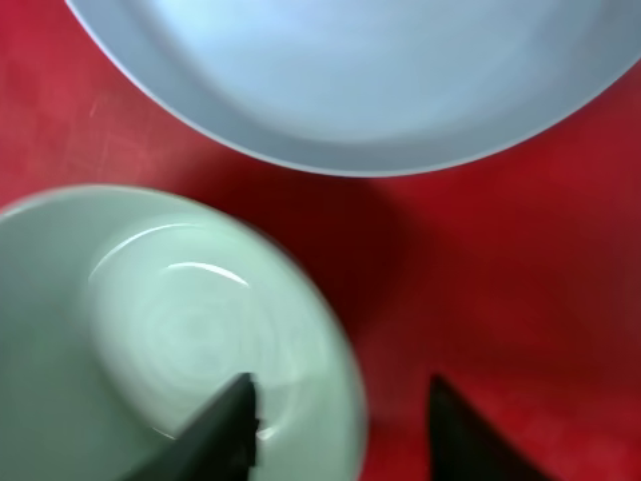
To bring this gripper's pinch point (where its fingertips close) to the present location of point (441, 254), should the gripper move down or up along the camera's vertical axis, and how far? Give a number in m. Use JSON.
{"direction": "up", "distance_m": 0.029}

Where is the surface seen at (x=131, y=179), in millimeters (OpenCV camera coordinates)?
(-64, -21, 152)

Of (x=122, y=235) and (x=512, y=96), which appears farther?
(x=122, y=235)

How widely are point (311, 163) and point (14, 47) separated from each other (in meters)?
0.108

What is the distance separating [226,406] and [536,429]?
13.2cm

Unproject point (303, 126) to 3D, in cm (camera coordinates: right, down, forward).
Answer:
(-0.5, -3.5, 13.5)

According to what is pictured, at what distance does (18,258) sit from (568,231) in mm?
168

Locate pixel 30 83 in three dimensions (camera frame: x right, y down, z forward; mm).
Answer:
(-96, -52, 148)

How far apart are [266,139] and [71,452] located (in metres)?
0.116

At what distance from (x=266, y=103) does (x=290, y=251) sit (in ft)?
0.162

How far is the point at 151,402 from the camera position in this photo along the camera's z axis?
163 millimetres

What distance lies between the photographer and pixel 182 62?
0.135m

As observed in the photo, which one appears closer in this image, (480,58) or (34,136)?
(480,58)

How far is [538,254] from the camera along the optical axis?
0.461ft

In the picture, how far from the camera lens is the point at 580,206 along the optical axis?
0.444 ft

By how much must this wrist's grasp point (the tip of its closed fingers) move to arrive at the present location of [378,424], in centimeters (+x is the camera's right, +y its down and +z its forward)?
(1.8, 3.6, 6.8)

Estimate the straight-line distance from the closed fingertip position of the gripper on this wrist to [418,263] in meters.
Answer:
0.065

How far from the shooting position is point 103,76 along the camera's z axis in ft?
0.474

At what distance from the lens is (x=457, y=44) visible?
0.416ft

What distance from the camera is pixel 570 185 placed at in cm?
13.4

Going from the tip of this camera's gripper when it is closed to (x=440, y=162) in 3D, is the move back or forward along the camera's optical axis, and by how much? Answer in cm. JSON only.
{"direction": "forward", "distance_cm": 2.4}

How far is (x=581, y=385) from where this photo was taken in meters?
0.149

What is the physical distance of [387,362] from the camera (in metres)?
0.157

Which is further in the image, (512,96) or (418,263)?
(418,263)

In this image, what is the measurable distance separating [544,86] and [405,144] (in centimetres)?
4.1
